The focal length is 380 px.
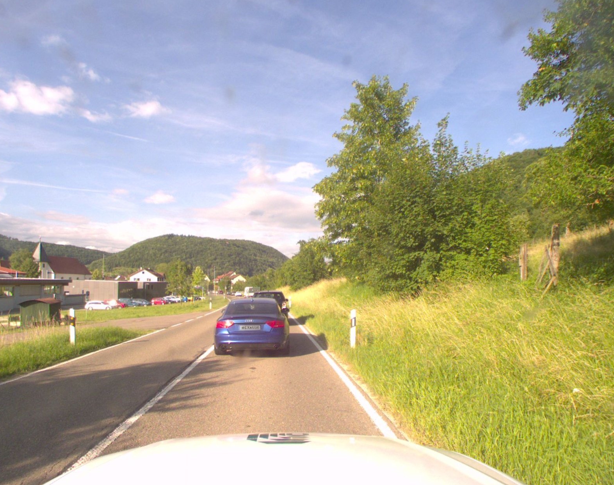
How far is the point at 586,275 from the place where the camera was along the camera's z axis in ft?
29.1

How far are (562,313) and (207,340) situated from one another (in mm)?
9049

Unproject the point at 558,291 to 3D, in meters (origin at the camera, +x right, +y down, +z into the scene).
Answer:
(5.28, 1.06, 8.46)

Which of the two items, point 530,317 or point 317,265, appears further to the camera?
point 317,265

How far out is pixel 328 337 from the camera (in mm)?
11247

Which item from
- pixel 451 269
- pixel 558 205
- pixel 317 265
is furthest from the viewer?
pixel 317 265

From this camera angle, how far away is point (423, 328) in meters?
9.45

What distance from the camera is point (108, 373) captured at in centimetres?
655

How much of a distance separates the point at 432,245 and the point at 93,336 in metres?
13.5

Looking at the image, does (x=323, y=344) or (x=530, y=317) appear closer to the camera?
(x=530, y=317)

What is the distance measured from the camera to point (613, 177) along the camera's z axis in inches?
253

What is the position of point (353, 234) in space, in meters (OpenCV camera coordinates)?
(2.73, -0.40, 23.67)

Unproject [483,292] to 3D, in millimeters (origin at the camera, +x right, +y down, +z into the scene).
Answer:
(5059, 1480, 11390)

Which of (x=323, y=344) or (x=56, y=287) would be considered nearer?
(x=323, y=344)

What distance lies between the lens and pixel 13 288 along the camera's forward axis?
55.2 metres

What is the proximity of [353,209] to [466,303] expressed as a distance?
44.3 ft

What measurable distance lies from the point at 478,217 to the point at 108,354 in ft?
48.7

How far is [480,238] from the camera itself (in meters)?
15.8

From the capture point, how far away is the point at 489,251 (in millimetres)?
16105

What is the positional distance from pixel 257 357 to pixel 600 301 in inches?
259

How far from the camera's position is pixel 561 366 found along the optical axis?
5176mm

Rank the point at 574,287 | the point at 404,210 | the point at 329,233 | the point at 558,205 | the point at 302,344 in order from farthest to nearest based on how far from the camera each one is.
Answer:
the point at 329,233
the point at 404,210
the point at 302,344
the point at 574,287
the point at 558,205

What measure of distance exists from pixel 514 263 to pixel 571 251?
10.2 ft
